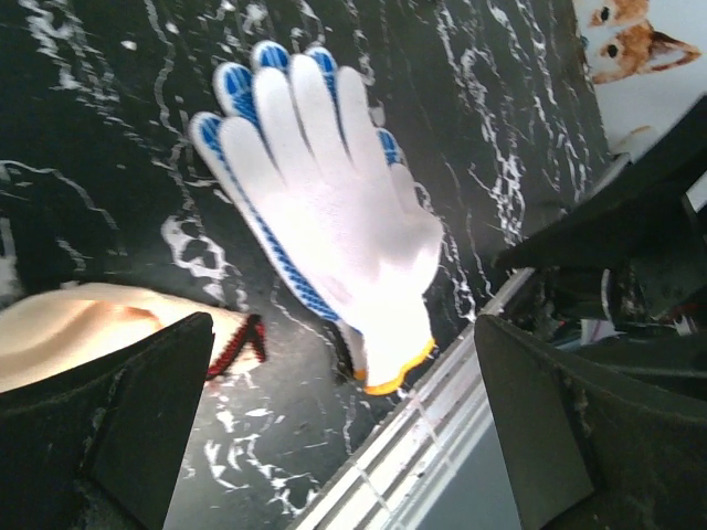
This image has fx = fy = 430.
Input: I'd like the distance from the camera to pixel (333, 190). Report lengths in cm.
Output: Depth: 28.1 cm.
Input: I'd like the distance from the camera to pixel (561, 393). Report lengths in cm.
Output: Depth: 9.0 cm.
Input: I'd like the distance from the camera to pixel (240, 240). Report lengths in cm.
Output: Depth: 25.7 cm.
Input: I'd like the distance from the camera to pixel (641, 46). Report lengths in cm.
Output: Depth: 56.4 cm.
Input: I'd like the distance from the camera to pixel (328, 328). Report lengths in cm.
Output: Depth: 29.7 cm.
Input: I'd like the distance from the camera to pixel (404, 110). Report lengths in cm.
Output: Depth: 34.4 cm.
